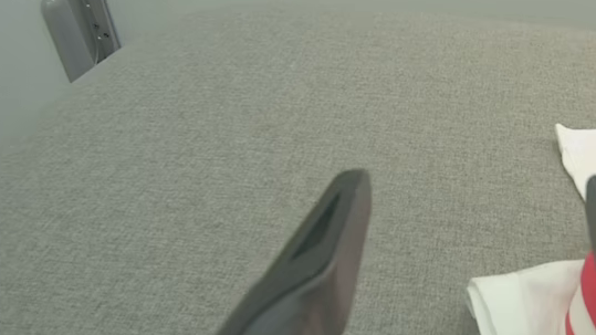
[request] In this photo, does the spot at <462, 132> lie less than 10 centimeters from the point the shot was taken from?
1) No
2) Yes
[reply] 1
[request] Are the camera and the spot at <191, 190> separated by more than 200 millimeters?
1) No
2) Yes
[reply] 2
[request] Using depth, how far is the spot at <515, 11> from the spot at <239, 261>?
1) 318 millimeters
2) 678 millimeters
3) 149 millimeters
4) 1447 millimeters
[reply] 2
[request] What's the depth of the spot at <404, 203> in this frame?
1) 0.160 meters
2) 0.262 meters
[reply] 2
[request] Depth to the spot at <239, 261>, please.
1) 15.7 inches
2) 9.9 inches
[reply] 2
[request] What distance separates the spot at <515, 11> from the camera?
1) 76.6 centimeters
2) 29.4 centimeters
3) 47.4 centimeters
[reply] 1
